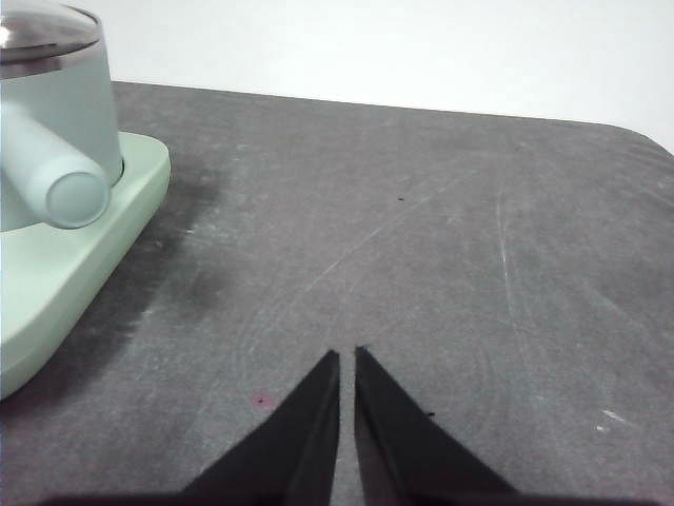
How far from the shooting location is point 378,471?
0.292 feet

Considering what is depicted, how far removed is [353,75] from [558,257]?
41.1cm

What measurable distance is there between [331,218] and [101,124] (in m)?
0.189

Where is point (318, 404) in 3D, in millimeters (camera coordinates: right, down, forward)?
(-5, 29, 91)

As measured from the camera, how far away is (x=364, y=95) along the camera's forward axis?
0.685 metres

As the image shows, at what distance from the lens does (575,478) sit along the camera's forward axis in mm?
229

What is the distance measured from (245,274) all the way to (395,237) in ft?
0.426

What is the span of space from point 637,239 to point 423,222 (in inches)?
7.65

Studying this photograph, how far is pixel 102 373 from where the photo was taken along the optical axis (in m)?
0.254

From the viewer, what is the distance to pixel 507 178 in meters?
0.517

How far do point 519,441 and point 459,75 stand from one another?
549mm

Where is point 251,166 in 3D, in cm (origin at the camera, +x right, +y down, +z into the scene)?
(-9.7, -8.7, 48.5)

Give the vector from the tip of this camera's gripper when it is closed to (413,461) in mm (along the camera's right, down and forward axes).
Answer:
(9, 3, -50)

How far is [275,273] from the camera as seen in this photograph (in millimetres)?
341

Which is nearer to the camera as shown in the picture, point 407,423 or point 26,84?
point 407,423

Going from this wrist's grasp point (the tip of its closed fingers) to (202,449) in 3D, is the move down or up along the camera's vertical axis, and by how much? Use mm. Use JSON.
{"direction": "down", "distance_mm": 63}

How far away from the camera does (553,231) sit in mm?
429

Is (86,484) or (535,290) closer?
(86,484)

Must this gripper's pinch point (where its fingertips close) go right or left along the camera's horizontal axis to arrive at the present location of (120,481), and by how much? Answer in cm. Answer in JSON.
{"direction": "left", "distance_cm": 9.9}

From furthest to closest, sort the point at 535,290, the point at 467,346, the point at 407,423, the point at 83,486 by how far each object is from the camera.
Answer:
1. the point at 535,290
2. the point at 467,346
3. the point at 83,486
4. the point at 407,423

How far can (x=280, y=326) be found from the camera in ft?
0.974

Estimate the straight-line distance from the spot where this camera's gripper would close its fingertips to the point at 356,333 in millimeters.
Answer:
176

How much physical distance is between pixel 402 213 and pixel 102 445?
0.295 metres

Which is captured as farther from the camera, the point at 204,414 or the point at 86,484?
the point at 204,414

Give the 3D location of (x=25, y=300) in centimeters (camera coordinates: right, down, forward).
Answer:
(-14.5, 2.2, 21.7)

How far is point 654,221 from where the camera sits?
1.522 ft

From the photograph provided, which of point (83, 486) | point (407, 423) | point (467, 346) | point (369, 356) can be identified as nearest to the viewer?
point (407, 423)
